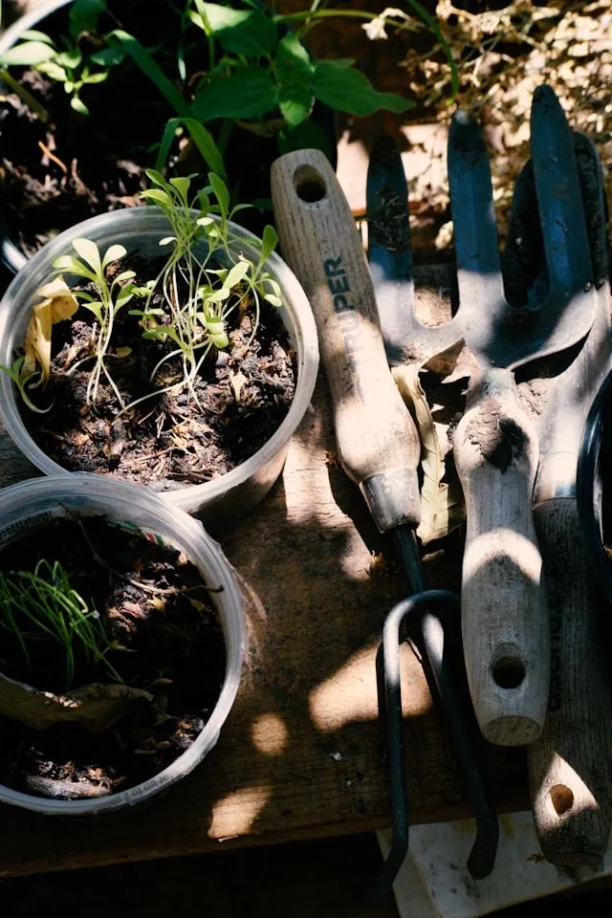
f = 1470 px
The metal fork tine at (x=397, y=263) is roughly 1.4 cm across.
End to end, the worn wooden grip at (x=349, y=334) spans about 12.4 cm.
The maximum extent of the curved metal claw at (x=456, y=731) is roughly 8.6 cm.
